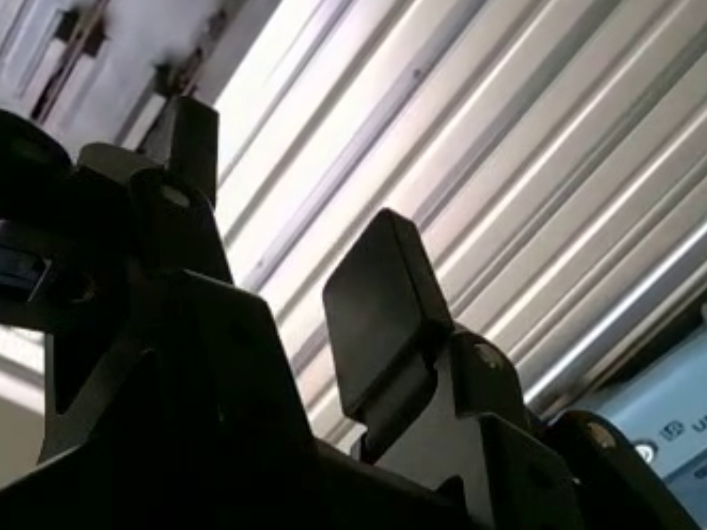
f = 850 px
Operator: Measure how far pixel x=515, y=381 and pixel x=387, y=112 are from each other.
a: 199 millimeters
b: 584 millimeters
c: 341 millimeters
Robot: a
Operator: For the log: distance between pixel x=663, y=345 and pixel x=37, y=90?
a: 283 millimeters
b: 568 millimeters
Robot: a
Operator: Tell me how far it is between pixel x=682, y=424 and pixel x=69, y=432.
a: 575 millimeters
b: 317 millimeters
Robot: b
